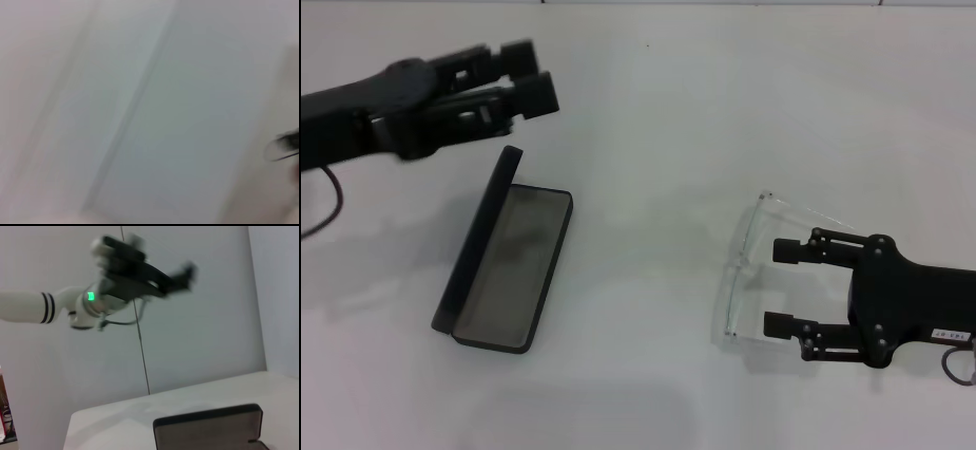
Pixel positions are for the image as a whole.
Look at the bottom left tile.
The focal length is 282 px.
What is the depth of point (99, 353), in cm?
80.7
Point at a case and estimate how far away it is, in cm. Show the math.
Pixel: (209, 427)
Endpoints: (152, 426), (261, 426)
Apparent size = 261 - 152 = 109 px
Physical size ≈ 16.7 cm
Depth = focal length * physical size / apparent size = 282 * 16.7 / 109 = 43.2 cm
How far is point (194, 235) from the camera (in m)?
0.814
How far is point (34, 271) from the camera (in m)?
0.751
